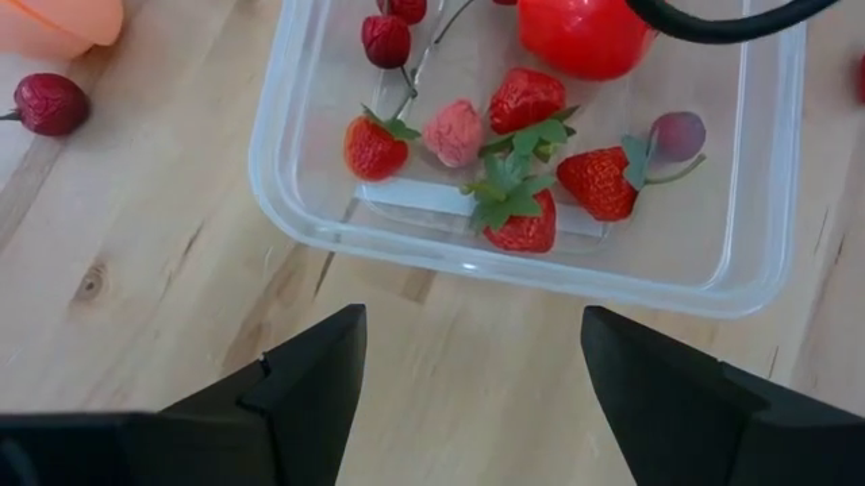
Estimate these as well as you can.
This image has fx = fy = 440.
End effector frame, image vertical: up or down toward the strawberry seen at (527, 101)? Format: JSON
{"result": "up"}

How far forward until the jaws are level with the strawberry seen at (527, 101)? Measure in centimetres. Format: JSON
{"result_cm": 9.3}

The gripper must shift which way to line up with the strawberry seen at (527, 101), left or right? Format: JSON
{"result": "right"}

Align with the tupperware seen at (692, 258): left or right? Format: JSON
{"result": "right"}

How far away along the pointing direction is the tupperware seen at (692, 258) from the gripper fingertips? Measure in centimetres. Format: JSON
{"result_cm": 9.8}

